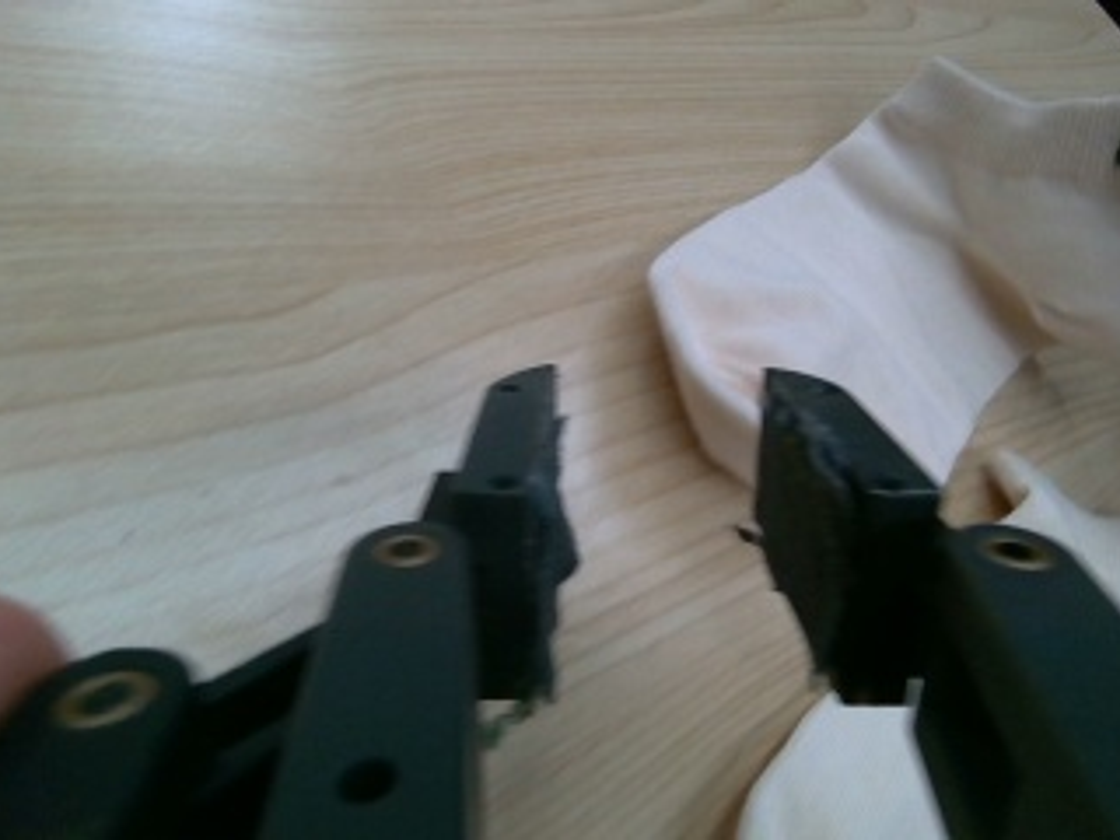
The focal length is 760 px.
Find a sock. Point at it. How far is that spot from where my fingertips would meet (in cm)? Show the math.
Where the fingertips would meet: pixel (652, 433), depth ≈ 11.2 cm
Sock: pixel (964, 246), depth ≈ 21.2 cm
Forward = object depth - fingertip depth = 21.2 - 11.2 = 10.0 cm
Right of the fingertips ≈ 9.7 cm
Down from the fingertips ≈ -5.1 cm
Straight-line distance = √(forward² + right² + down²) = √(10.0² + 9.7² + (-5.1)²) = 14.8 cm
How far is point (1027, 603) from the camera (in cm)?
6.3
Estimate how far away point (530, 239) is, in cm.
16.1
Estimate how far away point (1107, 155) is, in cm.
18.7
